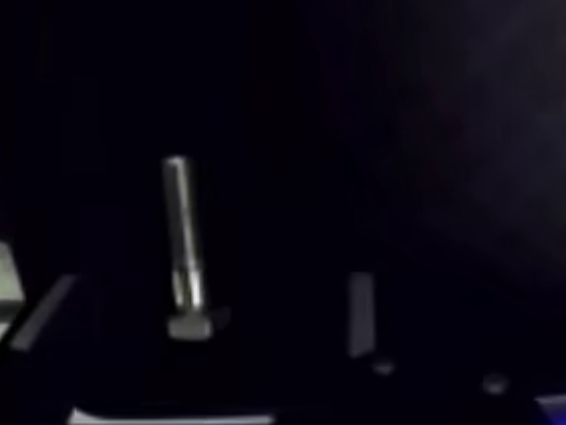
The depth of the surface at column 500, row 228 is 0.192 m.
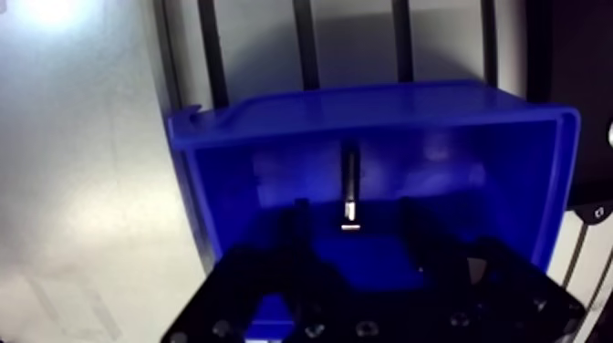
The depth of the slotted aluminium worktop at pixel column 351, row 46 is 0.167 m.
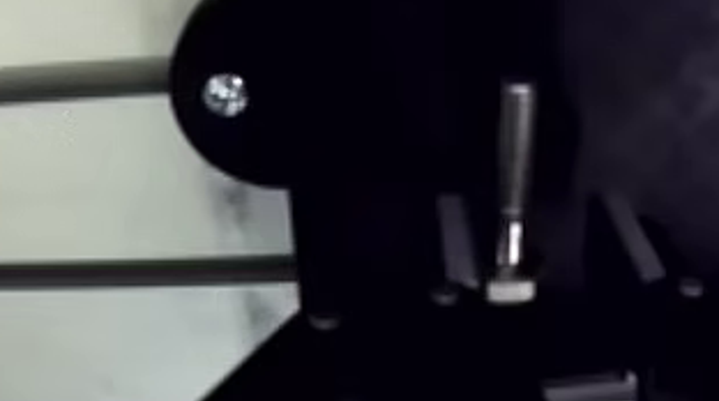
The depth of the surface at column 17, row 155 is 0.185 m.
